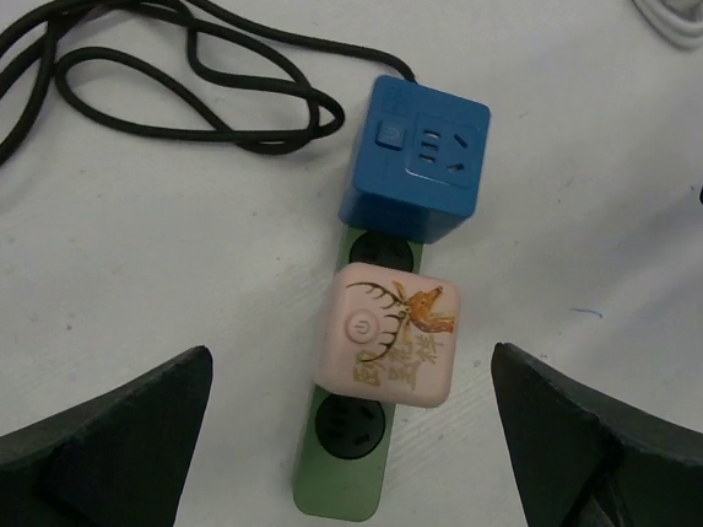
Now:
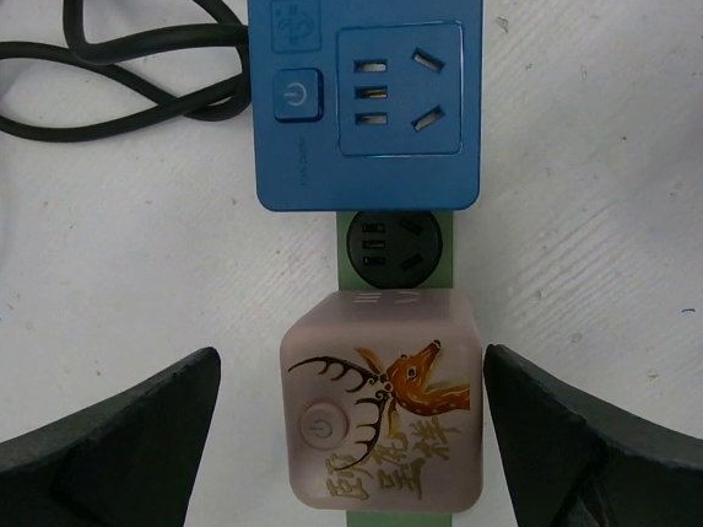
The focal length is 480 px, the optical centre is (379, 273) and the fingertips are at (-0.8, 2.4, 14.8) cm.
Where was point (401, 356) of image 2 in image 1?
[419, 291]
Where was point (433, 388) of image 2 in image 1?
[434, 315]
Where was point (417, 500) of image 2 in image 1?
[411, 391]
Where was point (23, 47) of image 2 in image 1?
[126, 57]
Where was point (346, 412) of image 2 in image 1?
[378, 320]
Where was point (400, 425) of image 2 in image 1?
[410, 336]
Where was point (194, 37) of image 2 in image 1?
[298, 90]
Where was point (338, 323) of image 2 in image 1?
[379, 267]
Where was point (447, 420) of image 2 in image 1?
[438, 338]
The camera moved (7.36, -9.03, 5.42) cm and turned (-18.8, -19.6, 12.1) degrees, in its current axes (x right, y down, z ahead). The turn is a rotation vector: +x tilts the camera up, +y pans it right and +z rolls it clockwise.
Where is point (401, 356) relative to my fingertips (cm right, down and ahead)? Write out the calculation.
In image 1: (419, 291)
Lens distortion: small
With the camera's turn undone = (419, 291) rotated by (18.8, 19.6, -12.1) degrees = (588, 93)
Shift in y = 93 - 356 = -263 px
Pixels from centre = 93 - 273 = -180 px
Depth = (focal length * move down - pixels from centre * move ahead) / shift = (480 * (-9.03) - (-180) * 5.42) / (-263) = (-4334.4 - (-975.6)) / (-263) = -3358.8 / (-263) = 12.8 cm
Right of the camera = (x - centre x) * depth / focal length = (401 - 379) * 12.8 / 480 = 0.6 cm
Down from the camera = (y - centre y) * depth / focal length = (356 - 273) * 12.8 / 480 = 2.2 cm
From the fingertips = (right, down, depth) - fingertips = (0.6, 2.2, 12.8) - (-0.8, 2.4, 14.8) = (1.4, -0.2, -2.0) cm
Between the fingers? maybe
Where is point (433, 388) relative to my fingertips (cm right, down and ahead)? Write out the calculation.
In image 1: (434, 315)
Lens distortion: small
With the camera's turn undone = (434, 315) rotated by (18.8, 19.6, -12.1) degrees = (610, 116)
Shift in y = 116 - 388 = -272 px
Pixels from centre = 116 - 273 = -157 px
Depth = (focal length * move down - pixels from centre * move ahead) / shift = (480 * (-9.03) - (-157) * 5.42) / (-272) = (-4334.4 - (-850.94)) / (-272) = -3483.46 / (-272) = 12.8 cm
Right of the camera = (x - centre x) * depth / focal length = (433 - 379) * 12.8 / 480 = 1.4 cm
Down from the camera = (y - centre y) * depth / focal length = (388 - 273) * 12.8 / 480 = 3.1 cm
From the fingertips = (right, down, depth) - fingertips = (1.4, 3.1, 12.8) - (-0.8, 2.4, 14.8) = (2.2, 0.7, -2.0) cm
Between the fingers? maybe
